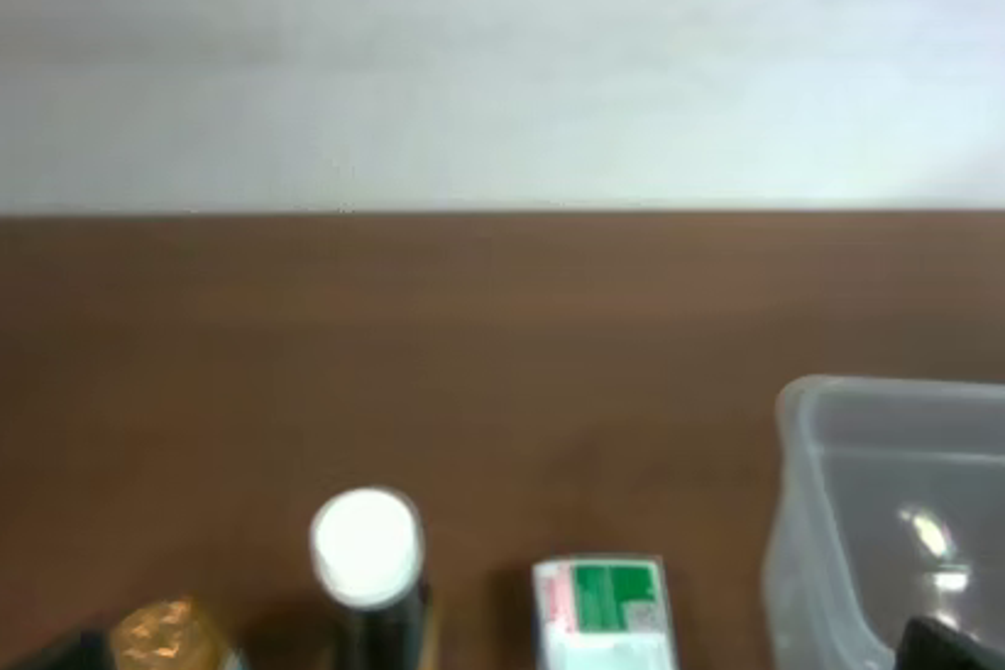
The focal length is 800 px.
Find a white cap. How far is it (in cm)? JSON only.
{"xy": [368, 539], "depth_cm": 23.2}
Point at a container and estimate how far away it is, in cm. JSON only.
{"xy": [976, 492], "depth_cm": 33.0}
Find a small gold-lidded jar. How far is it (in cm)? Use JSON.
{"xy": [177, 661], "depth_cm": 26.4}
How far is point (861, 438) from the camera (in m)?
0.32
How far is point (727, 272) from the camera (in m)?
0.56
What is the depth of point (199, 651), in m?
0.27
